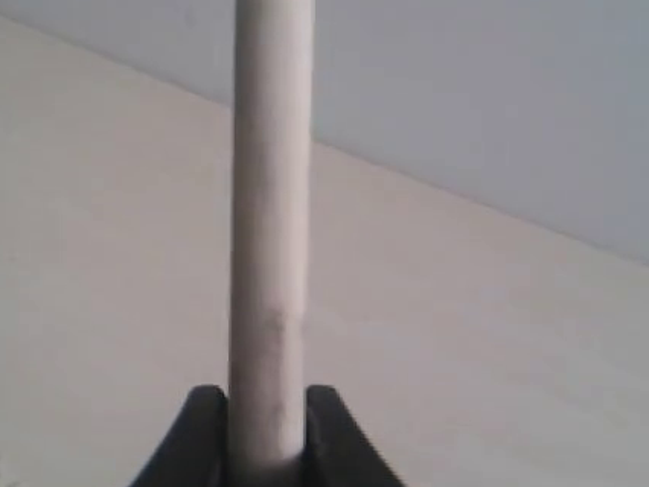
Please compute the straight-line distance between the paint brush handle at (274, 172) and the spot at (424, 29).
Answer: About 37.8 cm, straight-line.
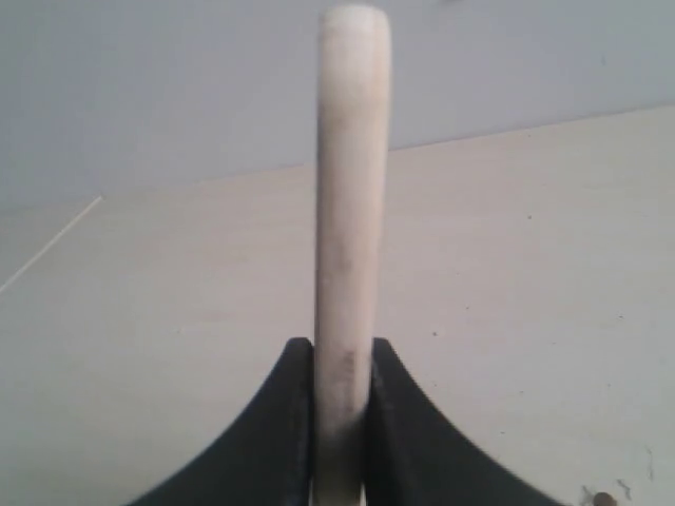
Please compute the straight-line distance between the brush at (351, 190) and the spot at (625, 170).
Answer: About 34.4 cm, straight-line.
